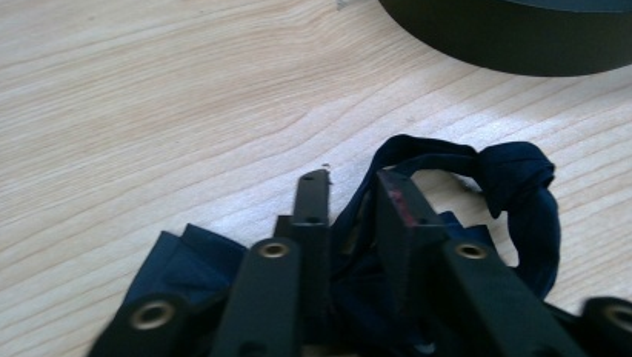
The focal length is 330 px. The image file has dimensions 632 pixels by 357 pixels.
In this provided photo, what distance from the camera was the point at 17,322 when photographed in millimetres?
111

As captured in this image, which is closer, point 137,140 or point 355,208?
point 355,208

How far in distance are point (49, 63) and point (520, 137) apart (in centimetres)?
21.2

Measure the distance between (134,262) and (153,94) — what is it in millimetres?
74

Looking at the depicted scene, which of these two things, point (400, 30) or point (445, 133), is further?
point (400, 30)

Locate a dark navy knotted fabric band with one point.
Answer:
(511, 174)

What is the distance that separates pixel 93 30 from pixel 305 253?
0.173 meters

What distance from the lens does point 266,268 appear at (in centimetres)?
6.4

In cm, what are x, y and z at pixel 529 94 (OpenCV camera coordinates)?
(8.5, -3.3, 13.0)

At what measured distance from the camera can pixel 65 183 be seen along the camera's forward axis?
0.435 ft

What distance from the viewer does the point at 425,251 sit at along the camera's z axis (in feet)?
0.234

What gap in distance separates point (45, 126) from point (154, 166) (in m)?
0.059

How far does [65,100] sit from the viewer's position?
0.151 m

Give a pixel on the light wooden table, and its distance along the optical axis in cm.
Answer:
(148, 103), 14.6 cm

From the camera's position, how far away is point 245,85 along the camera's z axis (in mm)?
146

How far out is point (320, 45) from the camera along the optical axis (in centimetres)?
15.1

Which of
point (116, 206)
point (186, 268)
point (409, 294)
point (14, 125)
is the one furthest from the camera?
point (14, 125)

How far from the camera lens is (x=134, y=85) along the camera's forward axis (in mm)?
151

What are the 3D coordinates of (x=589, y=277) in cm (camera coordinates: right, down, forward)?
(8.5, 3.1, 10.1)
